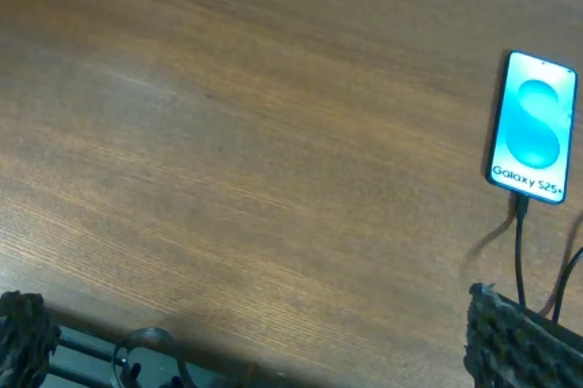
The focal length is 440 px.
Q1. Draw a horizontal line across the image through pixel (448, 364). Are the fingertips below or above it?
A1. above

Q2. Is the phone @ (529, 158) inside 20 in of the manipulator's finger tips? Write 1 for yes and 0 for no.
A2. 1

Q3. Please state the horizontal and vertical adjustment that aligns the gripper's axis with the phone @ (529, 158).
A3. 10.3 in right and 4.6 in down

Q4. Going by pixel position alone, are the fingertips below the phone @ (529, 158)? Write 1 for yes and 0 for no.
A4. 1

